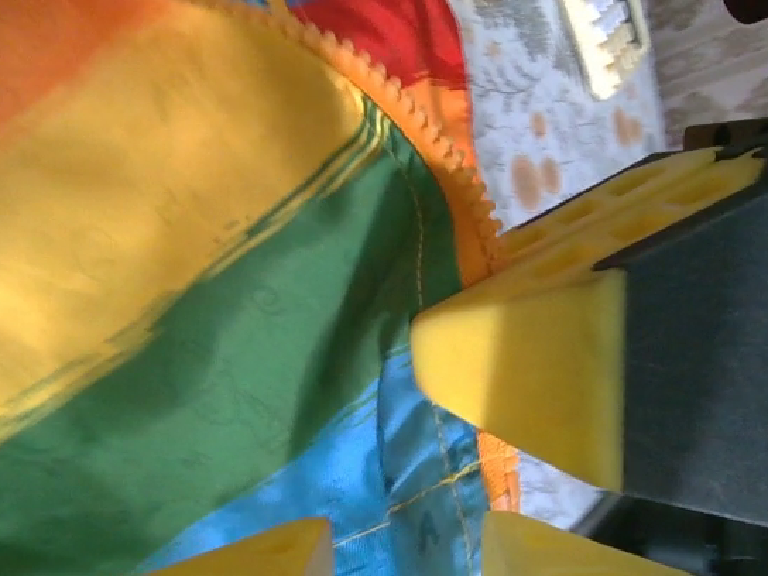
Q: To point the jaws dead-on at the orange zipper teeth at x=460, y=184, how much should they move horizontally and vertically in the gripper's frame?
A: To line the gripper up with the orange zipper teeth at x=460, y=184 in its own frame, it should move 0.01 meters to the right and 0.05 meters up.
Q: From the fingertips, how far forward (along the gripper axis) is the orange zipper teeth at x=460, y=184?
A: Ignoring sideways offset, the orange zipper teeth at x=460, y=184 is ahead of the fingertips along the approach axis by 0.04 meters.
